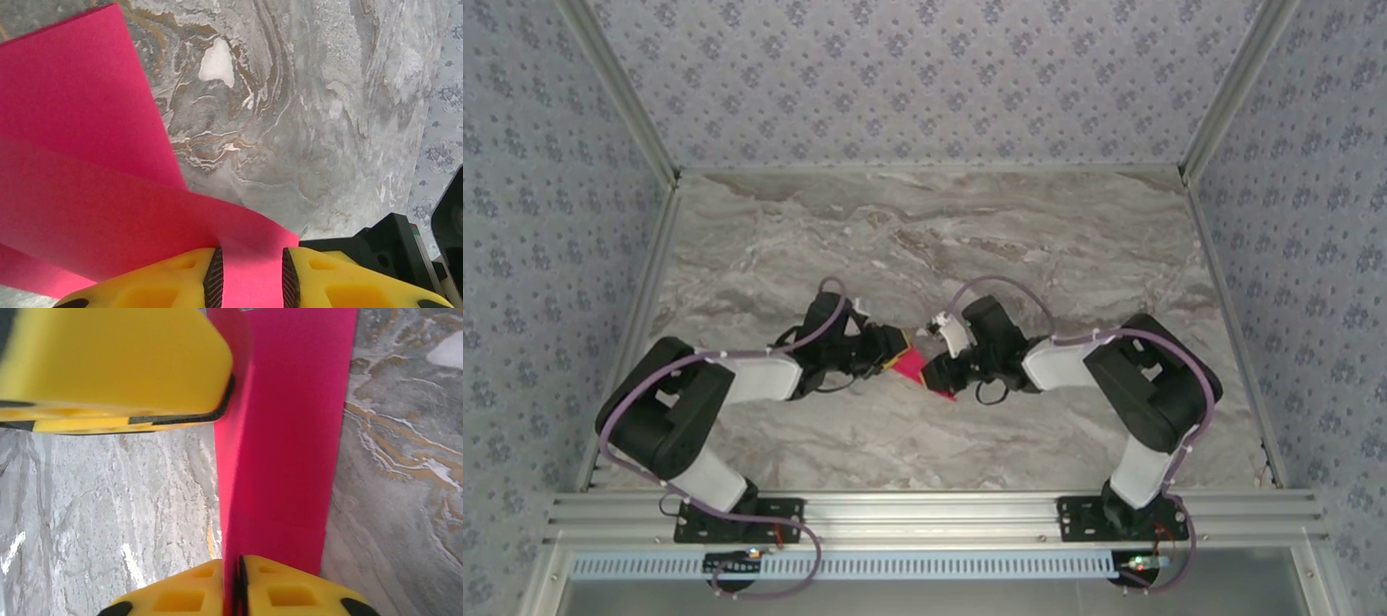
tool-frame up/down offset to the paper at (67, 145): up 32 mm
the paper at (67, 145) left or right of hand: left
remaining TCP advance to the paper at (67, 145): 8 mm
